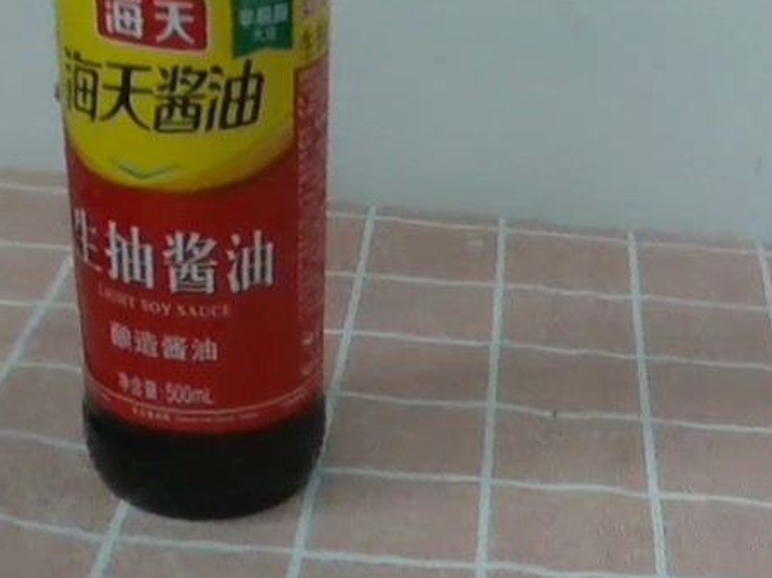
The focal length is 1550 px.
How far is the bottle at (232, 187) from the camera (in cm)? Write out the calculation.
Physical size ≈ 5.9 cm
Edge pixels: (69, 187), (326, 187)
Size in pixels = 326 - 69 = 257 px
Distance = focal length × physical size / size in pixels = 1550 × 5.9 / 257 = 35.6 cm
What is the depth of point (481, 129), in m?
0.600
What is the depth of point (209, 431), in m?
0.394
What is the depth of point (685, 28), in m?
0.574
